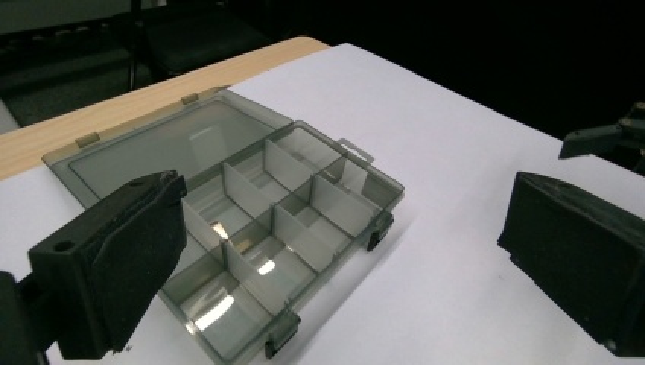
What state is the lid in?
Open, folded back flat
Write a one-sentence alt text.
A clear grey plastic compartment box sits on a white-covered table between two black gripper fingers.
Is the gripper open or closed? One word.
Open
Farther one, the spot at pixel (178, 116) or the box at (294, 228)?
The spot at pixel (178, 116).
